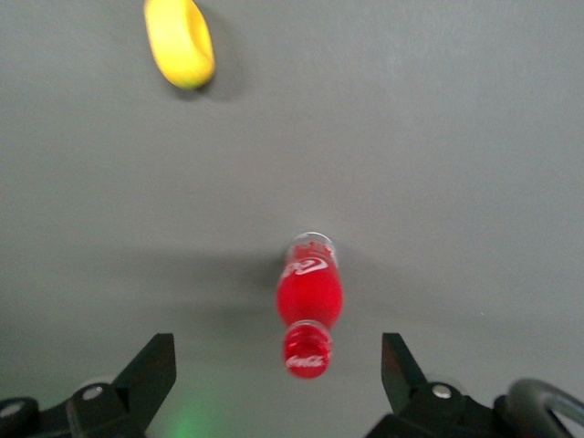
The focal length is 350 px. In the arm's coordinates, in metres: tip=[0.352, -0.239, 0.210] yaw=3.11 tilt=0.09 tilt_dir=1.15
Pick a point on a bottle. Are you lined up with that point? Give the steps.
Bottle: pixel (309, 306)
Going straight down, the gripper lands at: (294, 226)
Offset right in the image ~ 0.016 m
Offset up in the image ~ -0.025 m
Image right, in the arm's axes = (cos(yaw), sin(yaw)) = (cos(3.11), sin(3.11)) = (-1.000, 0.032)
Image up, in the arm's axes = (-sin(yaw), cos(yaw)) = (-0.032, -1.000)
Move = offset right * image right + offset up * image up = 0.016 * (-1.000, 0.032) + (-0.025) * (-0.032, -1.000) = (-0.015, 0.026) m
Target = tip + move = (0.352, -0.239) + (-0.015, 0.026) = (0.337, -0.213) m
Length of the move = sqrt((-0.015)**2 + 0.026**2) = 0.030 m
Lined up (within 0.02 m)? 0.030 >= 0.02, so no
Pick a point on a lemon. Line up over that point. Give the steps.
Lemon: pixel (180, 43)
Going straight down, the gripper lands at: (294, 226)
Offset right in the image ~ -0.087 m
Offset up in the image ~ 0.166 m
Image right, in the arm's axes = (cos(yaw), sin(yaw)) = (cos(3.11), sin(3.11)) = (-1.000, 0.032)
Image up, in the arm's axes = (-sin(yaw), cos(yaw)) = (-0.032, -1.000)
Move = offset right * image right + offset up * image up = -0.087 * (-1.000, 0.032) + 0.166 * (-0.032, -1.000) = (0.082, -0.169) m
Target = tip + move = (0.352, -0.239) + (0.082, -0.169) = (0.434, -0.408) m
Length of the move = sqrt(0.082**2 + (-0.169)**2) = 0.188 m
Lined up already (within 0.02 m)? 0.188 >= 0.02, so no
